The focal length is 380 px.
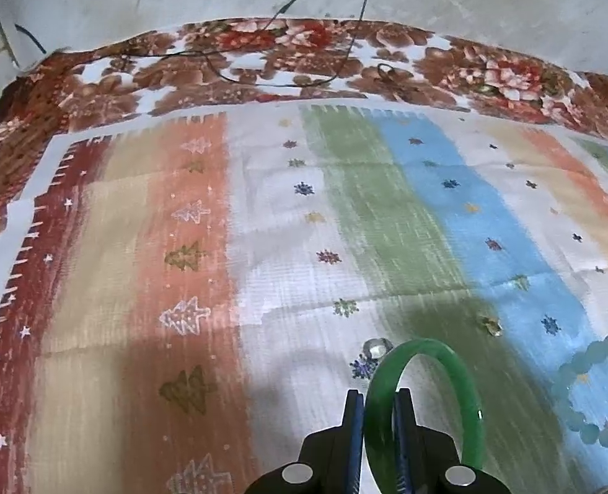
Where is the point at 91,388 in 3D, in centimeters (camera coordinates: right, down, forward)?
(-16.9, 9.7, 24.6)

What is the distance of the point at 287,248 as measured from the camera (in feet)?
1.189

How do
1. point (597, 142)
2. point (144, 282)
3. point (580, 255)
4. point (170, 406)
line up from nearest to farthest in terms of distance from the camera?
point (170, 406) → point (144, 282) → point (580, 255) → point (597, 142)

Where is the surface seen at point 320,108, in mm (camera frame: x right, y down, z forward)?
(19, -231, 609)

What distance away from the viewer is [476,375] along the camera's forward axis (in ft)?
0.870

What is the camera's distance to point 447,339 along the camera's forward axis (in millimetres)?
290

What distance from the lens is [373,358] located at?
276 mm

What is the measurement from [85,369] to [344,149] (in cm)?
41.2

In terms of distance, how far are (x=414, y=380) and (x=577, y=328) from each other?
193mm

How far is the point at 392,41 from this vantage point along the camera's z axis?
84.5 cm

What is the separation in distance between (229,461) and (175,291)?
156mm

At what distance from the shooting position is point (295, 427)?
0.233 meters

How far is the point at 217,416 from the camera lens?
9.35 inches

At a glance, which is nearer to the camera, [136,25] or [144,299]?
[144,299]

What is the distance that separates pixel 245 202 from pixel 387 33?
71.9cm

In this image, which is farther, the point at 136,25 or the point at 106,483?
the point at 136,25

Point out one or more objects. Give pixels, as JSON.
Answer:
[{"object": "green bangle", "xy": [464, 391]}]

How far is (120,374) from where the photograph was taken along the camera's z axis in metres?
0.257
